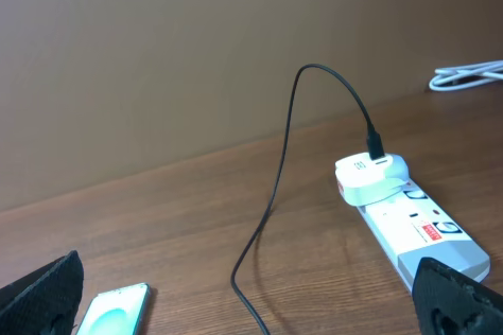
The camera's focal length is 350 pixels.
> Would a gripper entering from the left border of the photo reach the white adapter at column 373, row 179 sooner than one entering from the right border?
no
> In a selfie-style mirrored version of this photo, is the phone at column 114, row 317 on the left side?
no
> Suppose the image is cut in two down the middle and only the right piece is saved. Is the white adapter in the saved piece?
yes
